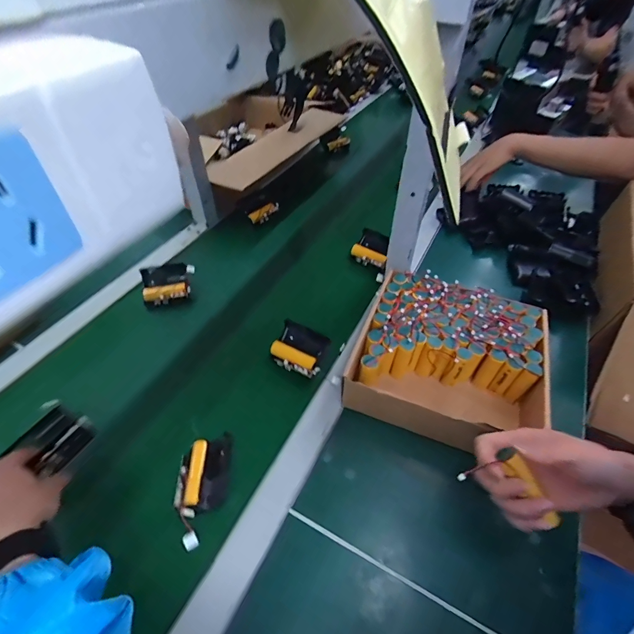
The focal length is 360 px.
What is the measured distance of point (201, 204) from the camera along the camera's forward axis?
2.493ft

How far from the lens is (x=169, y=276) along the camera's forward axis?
2.136 ft

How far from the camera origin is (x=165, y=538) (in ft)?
1.42

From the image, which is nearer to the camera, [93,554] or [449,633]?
[93,554]

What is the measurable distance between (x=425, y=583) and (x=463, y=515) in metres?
0.09

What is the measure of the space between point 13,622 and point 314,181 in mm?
1139

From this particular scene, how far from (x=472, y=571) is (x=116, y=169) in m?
0.47

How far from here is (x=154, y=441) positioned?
478 mm

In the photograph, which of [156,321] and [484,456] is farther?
[156,321]

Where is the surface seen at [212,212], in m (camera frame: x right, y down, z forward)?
(-0.228, -0.228, 0.786)

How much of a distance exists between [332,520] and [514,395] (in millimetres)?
288

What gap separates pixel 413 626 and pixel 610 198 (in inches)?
48.14

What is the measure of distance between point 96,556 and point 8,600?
1.92 inches

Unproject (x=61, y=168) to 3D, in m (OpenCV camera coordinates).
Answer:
(-0.066, -0.038, 0.094)

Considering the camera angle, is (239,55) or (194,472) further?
(194,472)

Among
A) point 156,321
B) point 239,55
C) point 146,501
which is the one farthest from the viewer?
point 156,321

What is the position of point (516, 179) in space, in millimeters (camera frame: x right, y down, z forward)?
(518, -357, 942)

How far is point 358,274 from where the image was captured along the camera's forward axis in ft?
2.33

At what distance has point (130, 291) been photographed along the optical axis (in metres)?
0.63

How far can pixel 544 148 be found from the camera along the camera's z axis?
76.2cm

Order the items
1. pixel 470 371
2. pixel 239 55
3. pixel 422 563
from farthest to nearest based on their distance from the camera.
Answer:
pixel 470 371, pixel 422 563, pixel 239 55

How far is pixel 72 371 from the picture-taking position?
599 mm

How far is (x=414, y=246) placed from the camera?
22.74 inches
